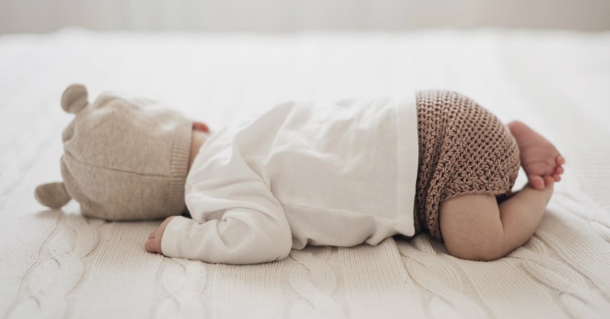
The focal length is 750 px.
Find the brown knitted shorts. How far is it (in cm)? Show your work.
Location: (459, 155)
Edge pixels: (441, 239), (469, 99)
Apparent size = √((469 − 441)² + (239 − 99)²) = 143 px
Physical size ≈ 12.6 cm
Depth = focal length × physical size ÷ apparent size = 750 × 12.6 ÷ 143 = 66.1 cm
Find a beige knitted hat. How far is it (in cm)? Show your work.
Location: (121, 158)
Edge pixels: (64, 151), (187, 164)
Apparent size = √((187 − 64)² + (164 − 151)²) = 124 px
Physical size ≈ 11.7 cm
Depth = focal length × physical size ÷ apparent size = 750 × 11.7 ÷ 124 = 70.8 cm
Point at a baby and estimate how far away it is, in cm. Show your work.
Location: (306, 175)
Edge pixels: (39, 187), (557, 179)
Apparent size = √((557 − 39)² + (187 − 179)²) = 518 px
Physical size ≈ 46.3 cm
Depth = focal length × physical size ÷ apparent size = 750 × 46.3 ÷ 518 = 67.0 cm
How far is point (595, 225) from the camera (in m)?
0.661
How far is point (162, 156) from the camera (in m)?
0.708
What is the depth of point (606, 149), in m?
0.778
